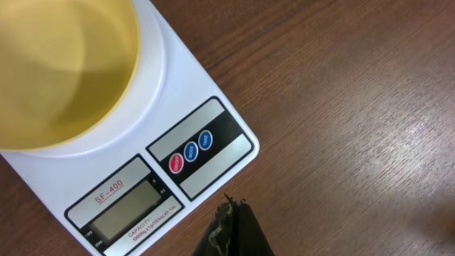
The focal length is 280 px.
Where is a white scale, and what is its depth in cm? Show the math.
Location: (121, 182)
Edges: (38, 197), (196, 62)
Apparent span = √((196 - 38)² + (197 - 62)²) = 208 px
Real span ≈ 15.1 cm
Distance = focal length × real span / apparent span = 280 × 15.1 / 208 = 20.3 cm
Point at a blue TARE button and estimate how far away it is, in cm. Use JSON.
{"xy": [206, 136], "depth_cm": 22.3}
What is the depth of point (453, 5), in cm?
29.5
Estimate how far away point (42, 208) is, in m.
0.219
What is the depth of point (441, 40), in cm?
29.0
